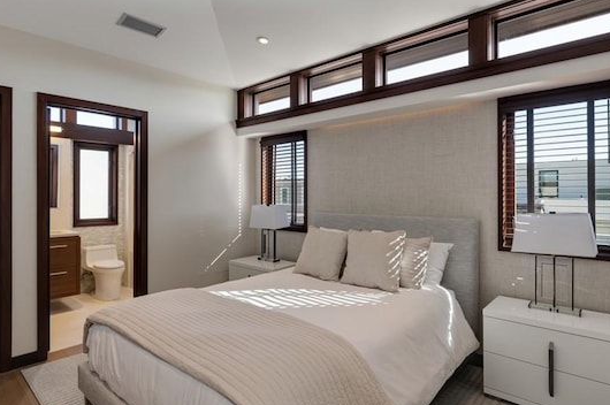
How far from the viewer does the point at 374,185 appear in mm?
3668

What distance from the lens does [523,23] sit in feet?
8.90

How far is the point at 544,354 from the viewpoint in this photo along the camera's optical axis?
2.29 m

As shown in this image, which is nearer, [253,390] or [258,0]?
[253,390]

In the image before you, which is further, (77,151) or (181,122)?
(77,151)

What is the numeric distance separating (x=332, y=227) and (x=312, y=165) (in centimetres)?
83

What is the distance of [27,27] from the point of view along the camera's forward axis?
2933mm

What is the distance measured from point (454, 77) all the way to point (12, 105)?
11.8ft

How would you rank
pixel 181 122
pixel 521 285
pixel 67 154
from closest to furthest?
pixel 521 285, pixel 181 122, pixel 67 154

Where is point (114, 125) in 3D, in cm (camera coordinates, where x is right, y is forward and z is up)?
(-251, 473, 101)

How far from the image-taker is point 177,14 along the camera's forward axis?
304 cm

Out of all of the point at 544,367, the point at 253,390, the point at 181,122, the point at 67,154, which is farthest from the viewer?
the point at 67,154

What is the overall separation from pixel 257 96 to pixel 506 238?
10.9ft

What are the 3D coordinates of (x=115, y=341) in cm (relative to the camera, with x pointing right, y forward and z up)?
(-105, 198, -77)

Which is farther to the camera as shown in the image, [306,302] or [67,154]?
[67,154]

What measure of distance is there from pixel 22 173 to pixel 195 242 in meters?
1.79

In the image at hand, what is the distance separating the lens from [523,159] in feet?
9.40

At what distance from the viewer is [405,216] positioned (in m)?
3.38

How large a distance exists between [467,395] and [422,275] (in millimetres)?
862

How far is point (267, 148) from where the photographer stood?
481cm

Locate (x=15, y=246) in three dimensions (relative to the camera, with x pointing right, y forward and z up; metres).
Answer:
(-2.38, 2.95, -0.36)

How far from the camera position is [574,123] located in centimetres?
263

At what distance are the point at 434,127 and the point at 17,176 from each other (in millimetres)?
3579
